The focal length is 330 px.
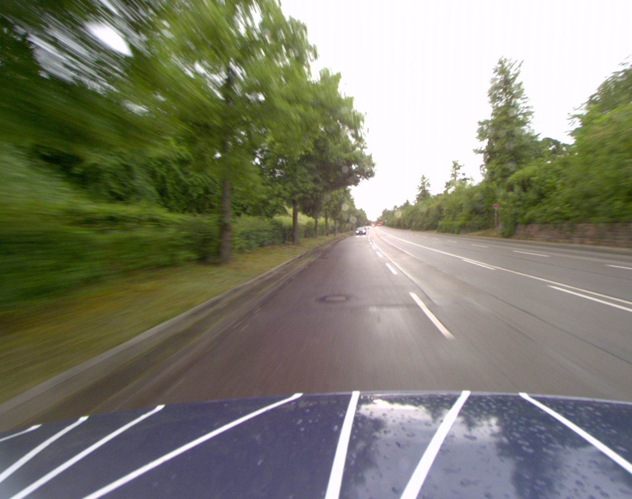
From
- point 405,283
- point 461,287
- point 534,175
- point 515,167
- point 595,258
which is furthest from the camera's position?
point 515,167

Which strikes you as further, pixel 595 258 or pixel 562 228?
pixel 562 228

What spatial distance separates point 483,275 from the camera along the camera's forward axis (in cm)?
967

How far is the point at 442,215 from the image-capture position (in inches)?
2088

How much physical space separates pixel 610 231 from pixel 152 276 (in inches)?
722

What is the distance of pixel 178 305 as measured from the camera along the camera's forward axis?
6.15 meters

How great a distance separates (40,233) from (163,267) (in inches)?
109

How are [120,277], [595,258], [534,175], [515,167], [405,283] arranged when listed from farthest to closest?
[515,167]
[534,175]
[595,258]
[405,283]
[120,277]

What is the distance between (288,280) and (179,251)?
2.99 meters

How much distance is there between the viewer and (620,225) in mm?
13007

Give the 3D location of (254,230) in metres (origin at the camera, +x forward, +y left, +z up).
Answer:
(14.13, 2.44, 0.85)

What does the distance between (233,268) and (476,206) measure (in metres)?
31.5

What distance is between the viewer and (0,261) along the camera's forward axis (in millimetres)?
4472

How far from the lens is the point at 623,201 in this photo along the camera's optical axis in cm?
1286

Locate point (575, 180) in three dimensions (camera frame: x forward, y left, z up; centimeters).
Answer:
(1505, -1350, 352)

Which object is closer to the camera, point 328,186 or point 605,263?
point 605,263

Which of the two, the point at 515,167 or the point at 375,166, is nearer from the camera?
the point at 375,166

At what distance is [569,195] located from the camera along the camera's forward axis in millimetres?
16828

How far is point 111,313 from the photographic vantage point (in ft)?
17.8

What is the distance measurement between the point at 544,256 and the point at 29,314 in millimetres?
16494

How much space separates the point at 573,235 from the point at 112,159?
20353mm

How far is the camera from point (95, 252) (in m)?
6.06

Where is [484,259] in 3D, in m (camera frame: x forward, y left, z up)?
(13.39, -7.41, -0.46)
